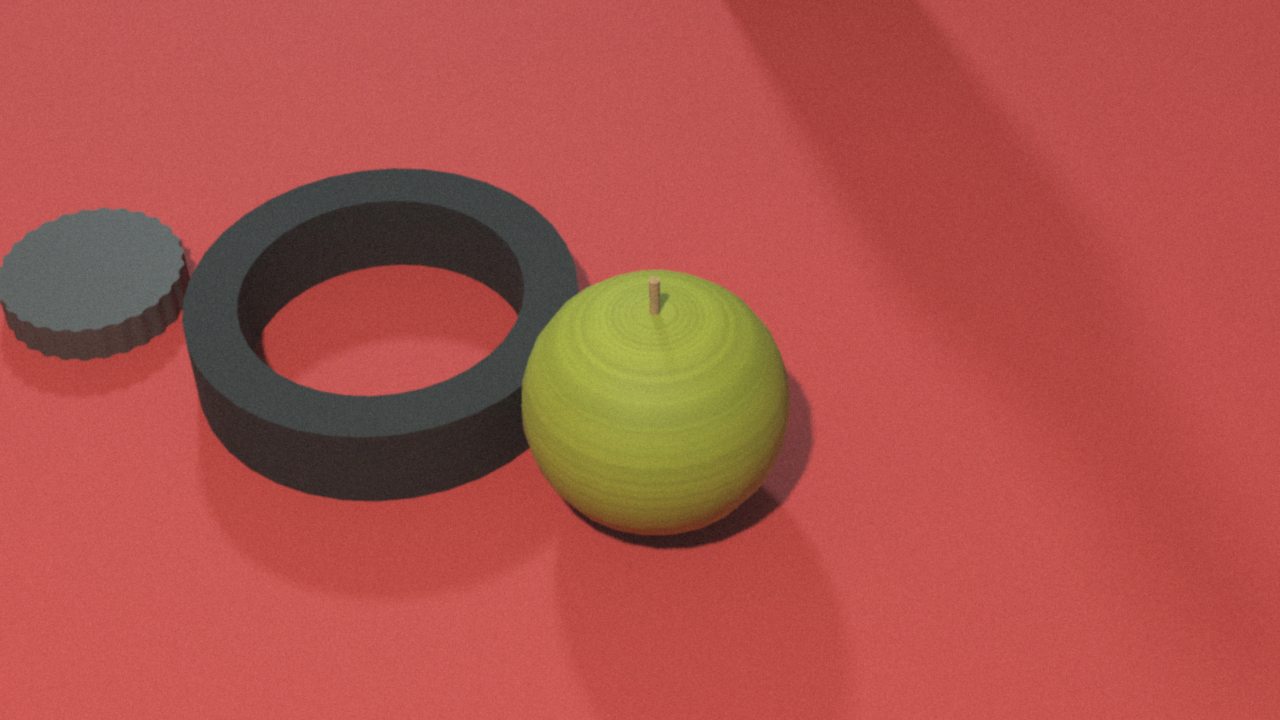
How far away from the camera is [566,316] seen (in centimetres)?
48.6

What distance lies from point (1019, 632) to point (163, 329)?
0.247 metres

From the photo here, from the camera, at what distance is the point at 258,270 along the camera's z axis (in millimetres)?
551

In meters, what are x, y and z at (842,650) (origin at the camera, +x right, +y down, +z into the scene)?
(0.048, 0.069, 0.482)

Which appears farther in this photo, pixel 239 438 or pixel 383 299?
pixel 383 299

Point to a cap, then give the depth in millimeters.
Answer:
(93, 283), 561 millimeters

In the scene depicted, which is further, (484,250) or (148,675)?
(484,250)

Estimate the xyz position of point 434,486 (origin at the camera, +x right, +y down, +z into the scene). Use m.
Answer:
(-0.052, 0.032, 0.517)

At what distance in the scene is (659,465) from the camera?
0.469m

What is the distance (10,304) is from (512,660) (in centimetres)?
18.2

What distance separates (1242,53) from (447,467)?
0.996ft

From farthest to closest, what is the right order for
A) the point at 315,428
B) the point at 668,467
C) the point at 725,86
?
the point at 725,86 > the point at 315,428 > the point at 668,467

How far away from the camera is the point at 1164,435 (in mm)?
530

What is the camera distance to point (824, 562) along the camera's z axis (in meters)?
0.501

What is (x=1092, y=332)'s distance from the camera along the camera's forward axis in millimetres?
558

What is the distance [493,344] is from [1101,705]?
0.191 metres

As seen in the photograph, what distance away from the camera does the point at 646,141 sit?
62.0cm

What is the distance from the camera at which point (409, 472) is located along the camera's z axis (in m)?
0.511
